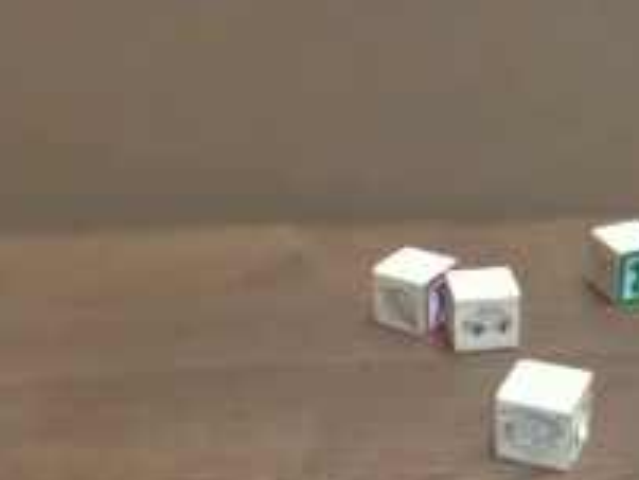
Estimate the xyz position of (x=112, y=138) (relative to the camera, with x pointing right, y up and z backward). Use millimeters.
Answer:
(-118, 57, -628)

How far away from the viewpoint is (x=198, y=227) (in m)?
0.64

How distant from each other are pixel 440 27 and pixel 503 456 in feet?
0.90

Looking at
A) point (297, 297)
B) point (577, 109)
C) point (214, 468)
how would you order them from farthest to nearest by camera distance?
1. point (577, 109)
2. point (297, 297)
3. point (214, 468)

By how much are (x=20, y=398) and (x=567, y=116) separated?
33.3 cm

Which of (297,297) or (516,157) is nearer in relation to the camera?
(297,297)

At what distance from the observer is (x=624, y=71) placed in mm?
579

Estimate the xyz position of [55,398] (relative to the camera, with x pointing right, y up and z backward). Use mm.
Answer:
(-114, -70, -463)

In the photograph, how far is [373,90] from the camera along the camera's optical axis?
0.60m

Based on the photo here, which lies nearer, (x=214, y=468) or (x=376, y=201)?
(x=214, y=468)

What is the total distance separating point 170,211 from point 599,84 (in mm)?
264

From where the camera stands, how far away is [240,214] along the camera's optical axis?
0.64 m

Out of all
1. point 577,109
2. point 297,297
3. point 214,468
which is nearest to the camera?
point 214,468

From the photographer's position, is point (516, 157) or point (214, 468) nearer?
point (214, 468)

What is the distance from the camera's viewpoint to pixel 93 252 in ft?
2.00

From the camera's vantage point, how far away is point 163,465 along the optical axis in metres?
0.41

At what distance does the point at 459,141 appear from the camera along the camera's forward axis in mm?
606

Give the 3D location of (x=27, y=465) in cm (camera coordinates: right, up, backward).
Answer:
(-11.5, -9.0, -41.8)

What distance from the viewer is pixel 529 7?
57.0 centimetres

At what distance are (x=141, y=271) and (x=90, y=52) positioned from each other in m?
0.13

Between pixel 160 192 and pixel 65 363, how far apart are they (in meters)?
0.17

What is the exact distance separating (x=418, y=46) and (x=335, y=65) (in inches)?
1.87

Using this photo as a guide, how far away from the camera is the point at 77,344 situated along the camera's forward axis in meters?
0.51
